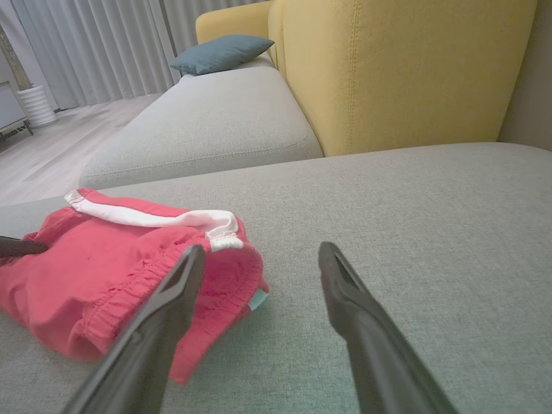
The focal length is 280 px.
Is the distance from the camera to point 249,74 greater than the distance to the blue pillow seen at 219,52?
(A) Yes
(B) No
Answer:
B
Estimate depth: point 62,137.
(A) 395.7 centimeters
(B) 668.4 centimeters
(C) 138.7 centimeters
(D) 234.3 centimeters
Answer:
D
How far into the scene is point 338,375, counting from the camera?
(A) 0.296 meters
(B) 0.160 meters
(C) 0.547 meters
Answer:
B
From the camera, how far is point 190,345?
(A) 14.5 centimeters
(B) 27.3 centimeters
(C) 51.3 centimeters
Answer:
A
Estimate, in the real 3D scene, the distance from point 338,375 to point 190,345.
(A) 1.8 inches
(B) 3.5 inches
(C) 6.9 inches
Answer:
B
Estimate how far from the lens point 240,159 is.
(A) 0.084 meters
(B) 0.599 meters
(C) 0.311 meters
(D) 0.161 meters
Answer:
B
